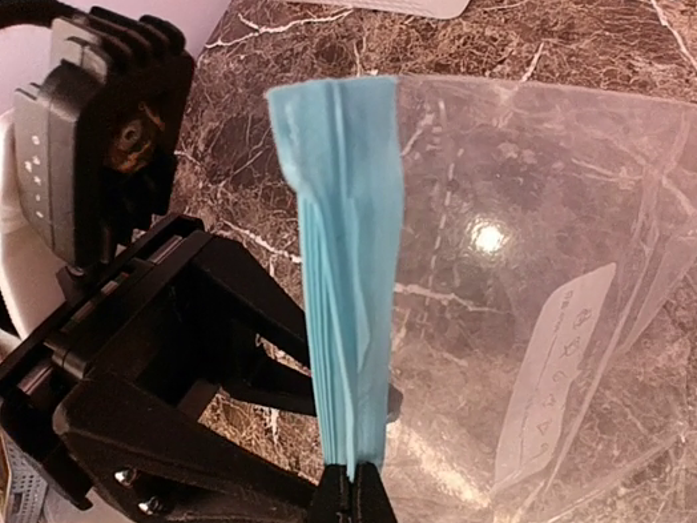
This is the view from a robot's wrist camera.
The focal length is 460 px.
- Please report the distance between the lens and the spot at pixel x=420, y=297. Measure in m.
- That's 0.275 m.
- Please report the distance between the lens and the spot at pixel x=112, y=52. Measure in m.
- That's 0.070 m.
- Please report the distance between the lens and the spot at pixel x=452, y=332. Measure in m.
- That's 0.259 m.
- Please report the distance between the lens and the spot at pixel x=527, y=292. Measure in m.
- That's 0.237 m.
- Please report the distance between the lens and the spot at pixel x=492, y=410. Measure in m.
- That's 0.234 m.
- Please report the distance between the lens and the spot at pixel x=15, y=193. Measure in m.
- That's 0.084 m.
